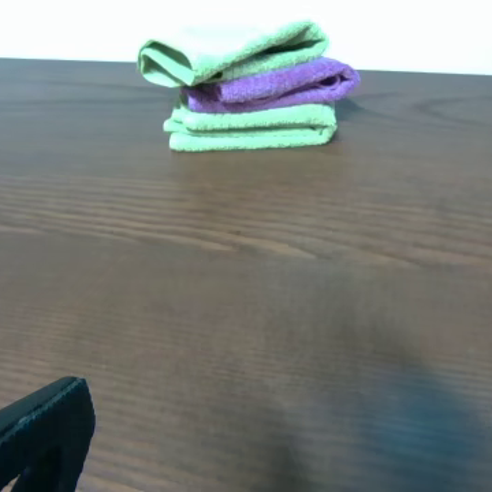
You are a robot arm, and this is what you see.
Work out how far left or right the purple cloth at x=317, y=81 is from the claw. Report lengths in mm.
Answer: Right: 24 mm
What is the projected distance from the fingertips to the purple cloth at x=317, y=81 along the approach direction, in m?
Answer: About 0.368 m
